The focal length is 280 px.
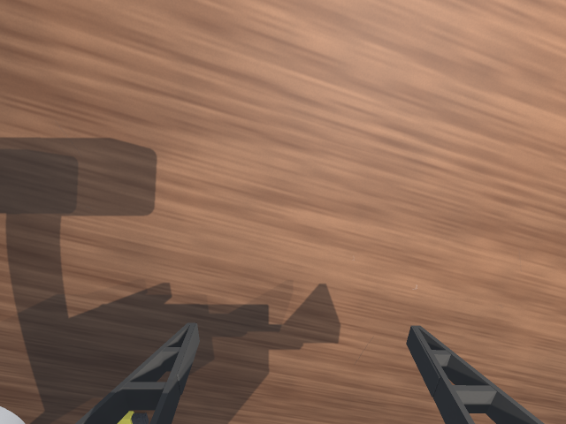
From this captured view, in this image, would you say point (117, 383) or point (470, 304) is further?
point (117, 383)

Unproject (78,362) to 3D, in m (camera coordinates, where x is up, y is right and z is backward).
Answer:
(-0.120, -0.163, -0.222)

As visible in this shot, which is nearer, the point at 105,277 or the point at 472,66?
the point at 472,66

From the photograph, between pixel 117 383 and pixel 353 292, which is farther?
pixel 117 383

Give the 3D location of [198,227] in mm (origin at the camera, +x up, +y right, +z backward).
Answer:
(-10, -54, -177)

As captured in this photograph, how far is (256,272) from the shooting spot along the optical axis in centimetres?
19.3

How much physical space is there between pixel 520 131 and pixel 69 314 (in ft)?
1.045

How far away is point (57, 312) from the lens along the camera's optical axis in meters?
0.201

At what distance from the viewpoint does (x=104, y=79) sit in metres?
0.142

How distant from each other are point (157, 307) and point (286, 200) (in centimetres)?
12.5

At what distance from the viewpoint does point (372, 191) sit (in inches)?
6.74

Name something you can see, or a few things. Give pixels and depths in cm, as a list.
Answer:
- USB stick (134,419): 24.3 cm

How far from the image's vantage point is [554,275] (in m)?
0.202

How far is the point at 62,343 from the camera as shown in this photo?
21.3cm

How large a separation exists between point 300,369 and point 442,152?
198 millimetres

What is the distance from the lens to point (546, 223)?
184 mm

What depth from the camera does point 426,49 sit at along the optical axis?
0.463ft

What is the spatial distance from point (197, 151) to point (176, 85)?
3.5cm
